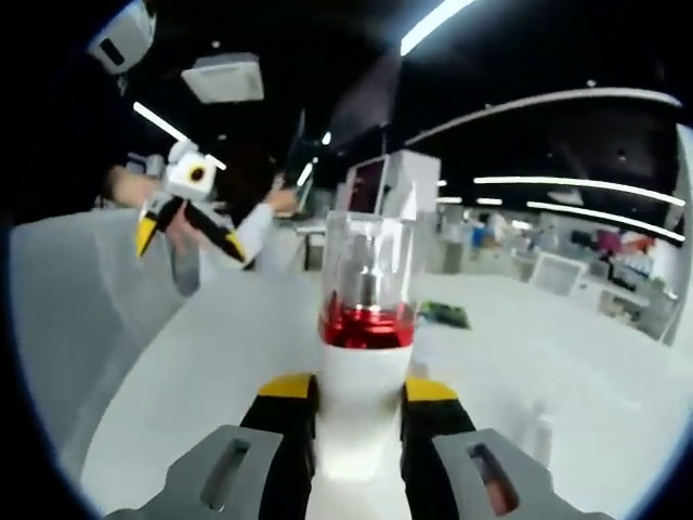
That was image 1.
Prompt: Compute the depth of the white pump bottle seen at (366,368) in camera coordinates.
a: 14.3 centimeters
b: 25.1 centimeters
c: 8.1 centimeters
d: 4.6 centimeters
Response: c

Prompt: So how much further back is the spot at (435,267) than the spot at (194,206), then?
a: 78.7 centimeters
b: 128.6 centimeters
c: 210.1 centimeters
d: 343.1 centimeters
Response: d

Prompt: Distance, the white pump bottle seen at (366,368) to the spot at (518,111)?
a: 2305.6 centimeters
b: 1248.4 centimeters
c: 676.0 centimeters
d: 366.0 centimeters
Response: d

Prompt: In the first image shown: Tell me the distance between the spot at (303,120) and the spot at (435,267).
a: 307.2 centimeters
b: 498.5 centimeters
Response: a

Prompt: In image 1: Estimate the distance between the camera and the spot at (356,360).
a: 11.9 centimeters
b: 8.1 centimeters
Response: b

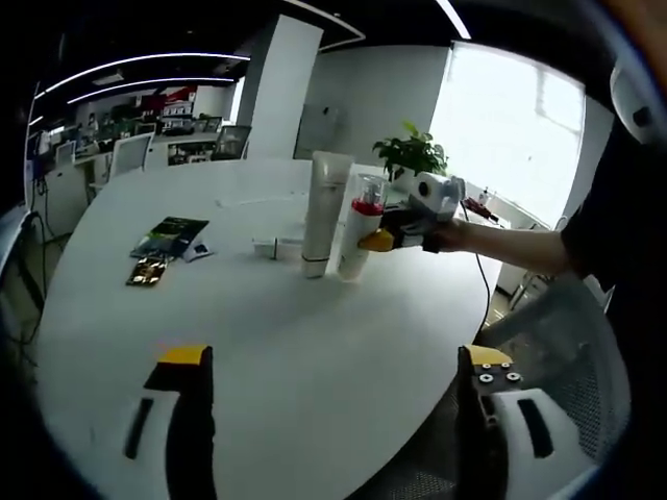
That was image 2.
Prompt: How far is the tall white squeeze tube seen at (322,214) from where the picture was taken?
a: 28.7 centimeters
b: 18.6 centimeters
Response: a

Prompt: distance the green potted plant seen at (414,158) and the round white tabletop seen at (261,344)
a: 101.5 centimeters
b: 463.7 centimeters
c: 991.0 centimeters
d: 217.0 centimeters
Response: a

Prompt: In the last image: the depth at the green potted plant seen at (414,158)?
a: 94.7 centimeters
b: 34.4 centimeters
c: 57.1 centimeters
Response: a

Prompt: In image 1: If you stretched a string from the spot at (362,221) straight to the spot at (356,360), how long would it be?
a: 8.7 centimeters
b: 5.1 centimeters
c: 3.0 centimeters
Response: b

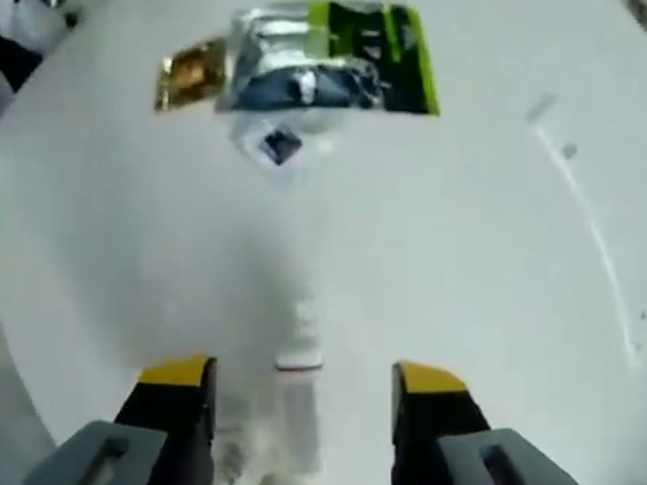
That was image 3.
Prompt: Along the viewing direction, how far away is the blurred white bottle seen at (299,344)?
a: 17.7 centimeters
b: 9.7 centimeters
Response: a

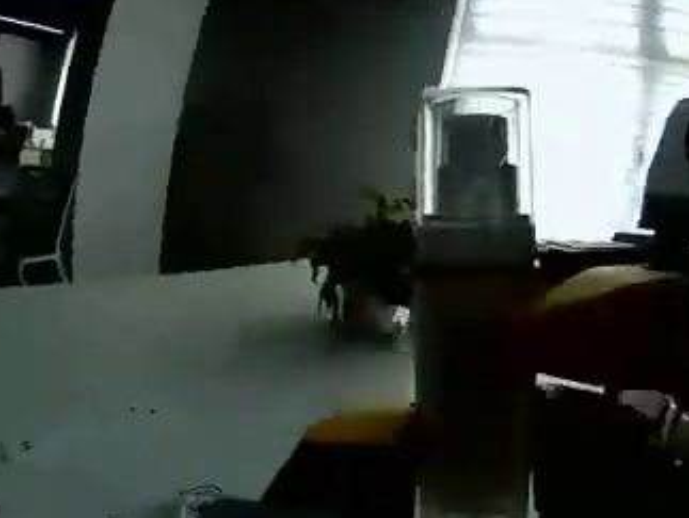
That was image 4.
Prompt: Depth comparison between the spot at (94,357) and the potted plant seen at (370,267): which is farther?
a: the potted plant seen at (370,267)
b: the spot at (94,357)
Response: a

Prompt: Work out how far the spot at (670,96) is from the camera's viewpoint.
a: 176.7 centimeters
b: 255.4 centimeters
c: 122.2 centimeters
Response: a

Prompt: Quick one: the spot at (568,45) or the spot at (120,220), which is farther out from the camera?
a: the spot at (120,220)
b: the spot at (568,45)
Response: a

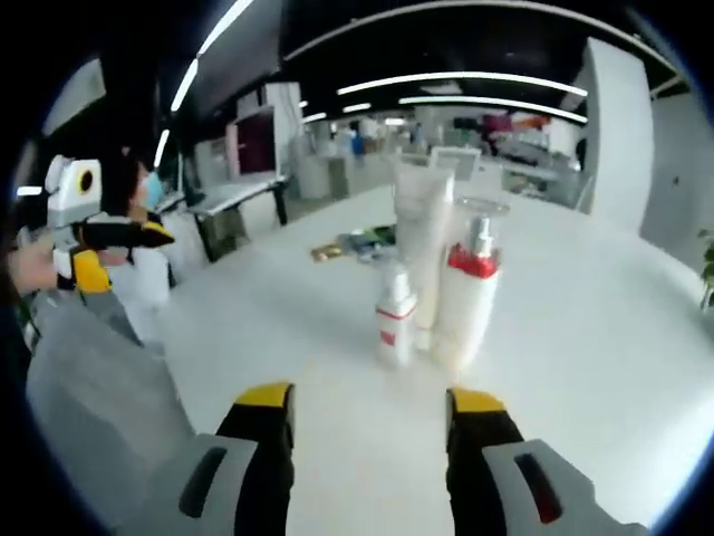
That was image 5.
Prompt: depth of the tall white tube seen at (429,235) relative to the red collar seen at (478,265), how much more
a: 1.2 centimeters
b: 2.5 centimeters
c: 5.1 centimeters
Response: b

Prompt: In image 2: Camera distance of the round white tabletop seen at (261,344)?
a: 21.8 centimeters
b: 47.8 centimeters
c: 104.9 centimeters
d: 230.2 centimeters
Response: a

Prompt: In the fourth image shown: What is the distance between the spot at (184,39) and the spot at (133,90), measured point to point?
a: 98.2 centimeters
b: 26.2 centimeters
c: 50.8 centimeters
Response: c

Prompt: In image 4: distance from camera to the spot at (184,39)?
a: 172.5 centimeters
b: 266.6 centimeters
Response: b

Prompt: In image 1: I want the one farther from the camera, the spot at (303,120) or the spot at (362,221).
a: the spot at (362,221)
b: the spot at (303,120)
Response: b

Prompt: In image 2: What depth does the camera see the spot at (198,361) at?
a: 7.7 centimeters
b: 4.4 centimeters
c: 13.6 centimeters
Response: a

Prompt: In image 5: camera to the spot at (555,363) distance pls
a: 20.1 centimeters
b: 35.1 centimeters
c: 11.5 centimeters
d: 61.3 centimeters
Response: a

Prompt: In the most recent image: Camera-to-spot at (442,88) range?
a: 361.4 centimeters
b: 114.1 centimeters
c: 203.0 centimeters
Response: a

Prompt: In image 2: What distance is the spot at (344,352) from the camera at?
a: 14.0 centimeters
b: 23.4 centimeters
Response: b

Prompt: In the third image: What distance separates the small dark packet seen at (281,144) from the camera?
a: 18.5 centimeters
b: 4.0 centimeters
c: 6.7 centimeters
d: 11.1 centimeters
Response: a

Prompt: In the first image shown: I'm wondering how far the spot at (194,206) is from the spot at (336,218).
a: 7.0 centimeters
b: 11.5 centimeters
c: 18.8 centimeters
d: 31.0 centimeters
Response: d

